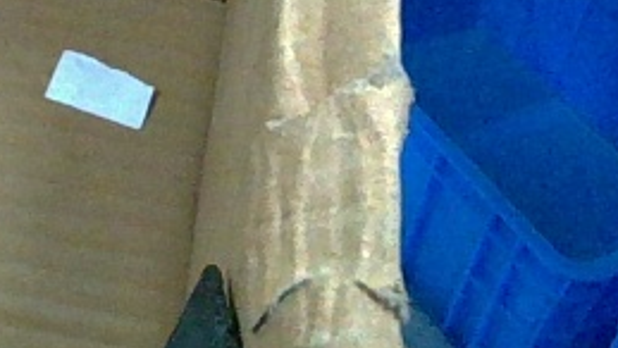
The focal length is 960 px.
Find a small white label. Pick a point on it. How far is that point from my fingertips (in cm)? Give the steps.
Where the fingertips would meet: at (261, 294), depth ≈ 10.1 cm
Small white label: at (101, 89), depth ≈ 29.1 cm
Forward = object depth - fingertip depth = 29.1 - 10.1 = 19.0 cm
Right of the fingertips ≈ -3.2 cm
Down from the fingertips ≈ -2.0 cm
Distance = √(forward² + right² + down²) = √(19.0² + (-3.2)² + (-2.0)²) = 19.4 cm
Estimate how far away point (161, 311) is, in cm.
25.5
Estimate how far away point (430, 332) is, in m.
0.81
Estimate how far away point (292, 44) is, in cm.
8.2
